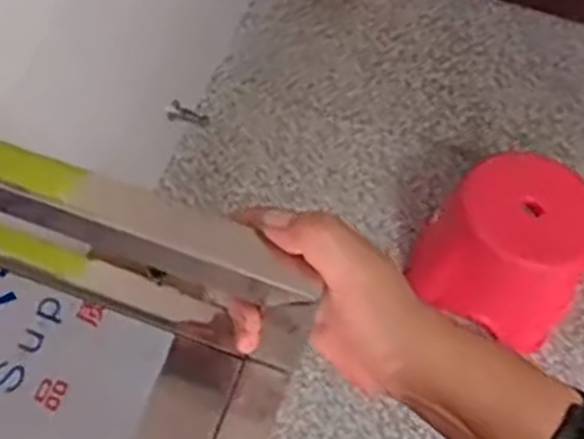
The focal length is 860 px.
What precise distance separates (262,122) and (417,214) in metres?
0.367

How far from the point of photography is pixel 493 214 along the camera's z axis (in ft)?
4.644

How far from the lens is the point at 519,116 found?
1868 millimetres

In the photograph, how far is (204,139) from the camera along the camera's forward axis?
1722mm

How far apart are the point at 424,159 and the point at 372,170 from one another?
105 mm

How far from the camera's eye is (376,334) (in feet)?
1.285

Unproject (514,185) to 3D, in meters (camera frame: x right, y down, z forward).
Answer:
(0.351, -0.055, 1.459)

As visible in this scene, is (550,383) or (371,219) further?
(371,219)

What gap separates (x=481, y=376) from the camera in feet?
1.339

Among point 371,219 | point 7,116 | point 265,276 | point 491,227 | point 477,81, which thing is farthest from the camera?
point 477,81

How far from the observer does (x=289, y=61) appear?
75.29 inches

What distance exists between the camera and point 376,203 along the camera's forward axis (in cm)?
175.1

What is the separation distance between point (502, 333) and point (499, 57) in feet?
2.264

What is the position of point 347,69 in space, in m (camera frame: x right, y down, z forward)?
(0.115, -0.323, 1.911)

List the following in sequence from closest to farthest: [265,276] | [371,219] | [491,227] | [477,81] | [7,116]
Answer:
[265,276], [7,116], [491,227], [371,219], [477,81]

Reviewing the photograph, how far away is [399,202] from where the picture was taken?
1.756 meters

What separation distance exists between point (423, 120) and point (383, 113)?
82mm

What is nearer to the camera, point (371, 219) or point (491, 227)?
point (491, 227)

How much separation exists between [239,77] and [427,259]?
24.44 inches

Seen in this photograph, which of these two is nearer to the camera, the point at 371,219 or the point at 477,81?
the point at 371,219

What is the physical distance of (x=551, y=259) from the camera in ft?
4.616

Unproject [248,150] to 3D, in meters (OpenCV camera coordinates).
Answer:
(-0.092, -0.141, 1.776)

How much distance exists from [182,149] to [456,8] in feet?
2.441
